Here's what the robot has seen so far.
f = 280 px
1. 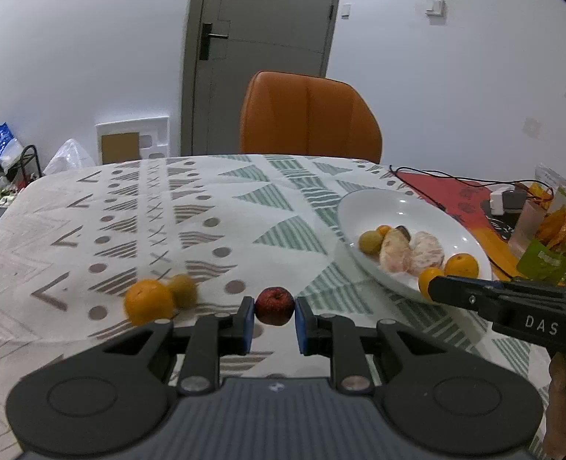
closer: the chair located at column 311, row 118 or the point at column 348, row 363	the point at column 348, row 363
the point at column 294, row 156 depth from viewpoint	52.8 cm
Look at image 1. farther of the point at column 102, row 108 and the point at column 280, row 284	the point at column 102, row 108
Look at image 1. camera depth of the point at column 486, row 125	68.9 cm
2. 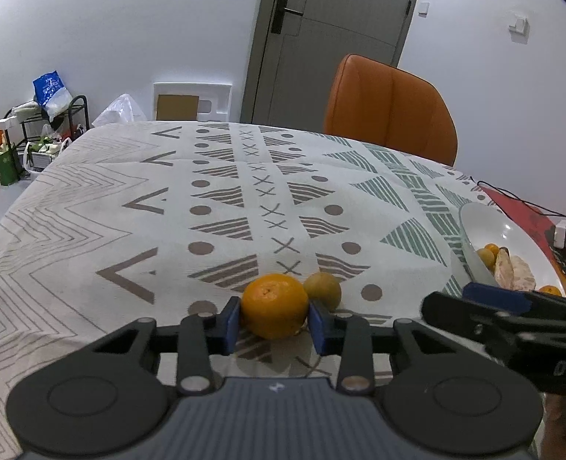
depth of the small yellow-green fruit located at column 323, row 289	17.0 cm
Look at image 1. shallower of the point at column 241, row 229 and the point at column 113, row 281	the point at column 113, row 281
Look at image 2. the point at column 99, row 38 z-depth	101.6 cm
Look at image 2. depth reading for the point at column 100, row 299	14.4 cm
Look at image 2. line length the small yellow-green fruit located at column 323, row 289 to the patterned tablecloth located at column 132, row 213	16.7 cm
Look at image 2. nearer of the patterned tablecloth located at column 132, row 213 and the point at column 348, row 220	the patterned tablecloth located at column 132, row 213
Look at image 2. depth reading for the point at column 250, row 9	112.0 cm
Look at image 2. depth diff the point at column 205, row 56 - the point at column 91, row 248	109.5 cm
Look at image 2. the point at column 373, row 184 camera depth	32.8 cm
